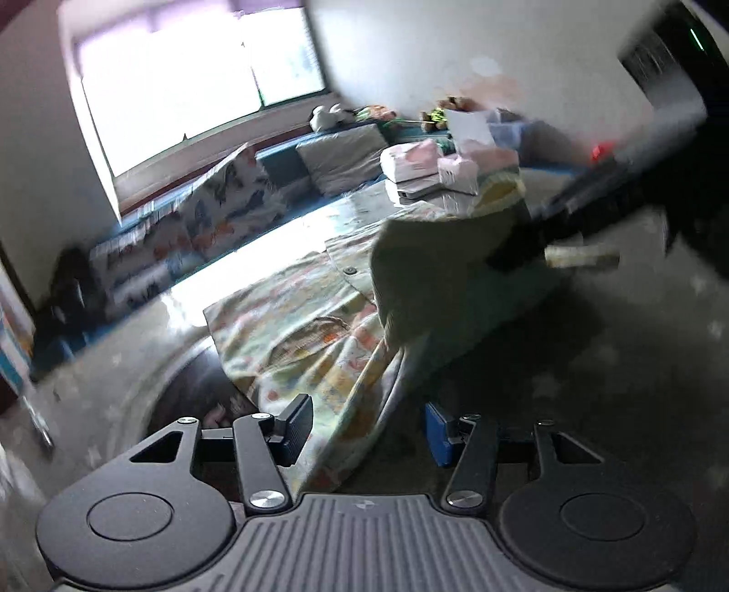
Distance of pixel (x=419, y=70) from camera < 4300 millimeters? Yes.
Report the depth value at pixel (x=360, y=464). About 18.2 centimeters.
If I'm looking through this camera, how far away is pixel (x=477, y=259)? Its depth is about 17.8 centimeters.
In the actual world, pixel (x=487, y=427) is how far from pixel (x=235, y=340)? They're about 28.6 centimeters apart.
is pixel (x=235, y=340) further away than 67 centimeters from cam No.
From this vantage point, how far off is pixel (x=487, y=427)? Roughly 9.3 centimeters from the viewpoint.
